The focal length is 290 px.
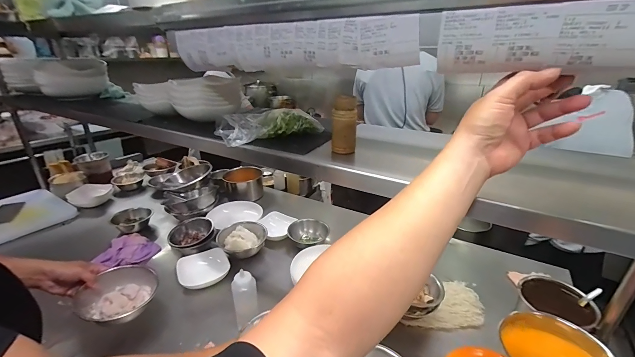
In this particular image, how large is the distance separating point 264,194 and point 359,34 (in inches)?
44.96

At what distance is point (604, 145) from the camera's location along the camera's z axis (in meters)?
1.198

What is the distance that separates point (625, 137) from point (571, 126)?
1.308 metres

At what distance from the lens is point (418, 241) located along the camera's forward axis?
270 mm

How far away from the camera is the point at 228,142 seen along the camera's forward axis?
0.568 m

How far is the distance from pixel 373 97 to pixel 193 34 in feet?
3.566

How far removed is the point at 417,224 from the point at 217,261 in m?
0.822

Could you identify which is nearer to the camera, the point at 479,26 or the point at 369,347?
the point at 369,347

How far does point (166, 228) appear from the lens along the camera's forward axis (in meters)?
1.229

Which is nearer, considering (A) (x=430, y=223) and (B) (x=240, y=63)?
(A) (x=430, y=223)

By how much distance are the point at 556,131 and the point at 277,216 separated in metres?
0.967

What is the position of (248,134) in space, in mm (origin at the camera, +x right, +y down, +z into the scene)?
(-139, -88, 582)

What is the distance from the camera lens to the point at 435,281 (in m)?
0.738

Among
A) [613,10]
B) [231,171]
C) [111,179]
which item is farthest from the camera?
[111,179]

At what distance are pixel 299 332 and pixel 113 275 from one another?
2.401 feet

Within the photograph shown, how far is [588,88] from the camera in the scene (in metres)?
1.207

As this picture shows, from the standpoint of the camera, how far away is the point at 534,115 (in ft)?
1.103

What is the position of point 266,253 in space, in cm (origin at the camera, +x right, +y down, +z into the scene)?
(-17.9, 26.5, 102.6)

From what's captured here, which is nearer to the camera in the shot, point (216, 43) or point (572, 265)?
point (216, 43)

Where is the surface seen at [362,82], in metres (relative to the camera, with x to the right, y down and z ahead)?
(0.237, -0.506, 1.519)

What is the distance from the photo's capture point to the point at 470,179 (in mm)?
298

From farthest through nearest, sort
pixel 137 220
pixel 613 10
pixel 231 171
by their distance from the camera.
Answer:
pixel 231 171 > pixel 137 220 > pixel 613 10

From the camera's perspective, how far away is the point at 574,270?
1.244m
